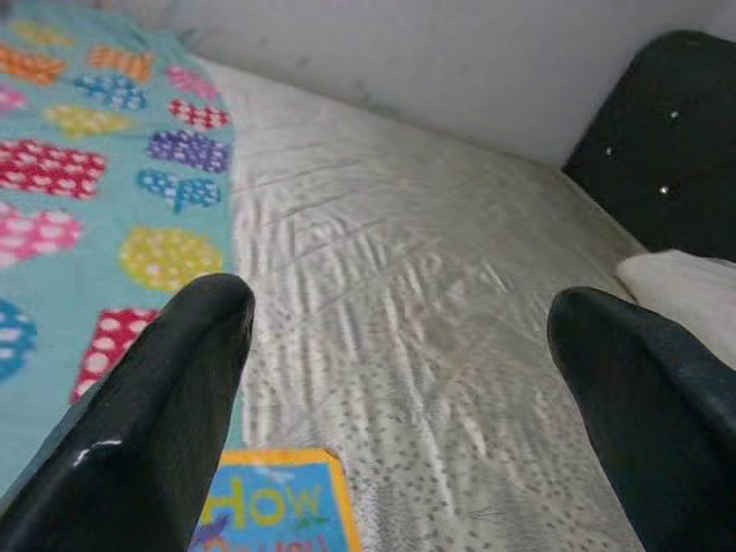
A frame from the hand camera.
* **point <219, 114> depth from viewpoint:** 101 centimeters
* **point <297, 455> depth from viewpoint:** 46 centimeters
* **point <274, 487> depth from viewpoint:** 42 centimeters
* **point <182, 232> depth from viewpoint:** 65 centimeters
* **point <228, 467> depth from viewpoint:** 42 centimeters
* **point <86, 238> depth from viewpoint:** 58 centimeters
